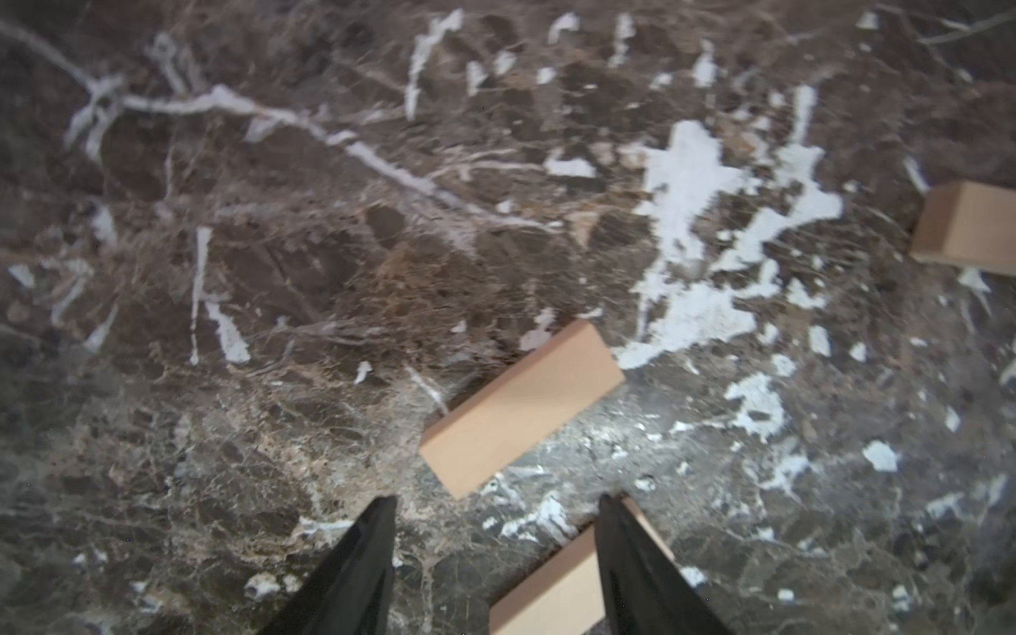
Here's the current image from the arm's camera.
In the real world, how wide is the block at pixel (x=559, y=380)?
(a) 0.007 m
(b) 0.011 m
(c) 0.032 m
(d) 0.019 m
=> c
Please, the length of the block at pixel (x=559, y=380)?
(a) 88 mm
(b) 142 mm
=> a
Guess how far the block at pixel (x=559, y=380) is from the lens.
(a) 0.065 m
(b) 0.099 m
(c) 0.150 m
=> c
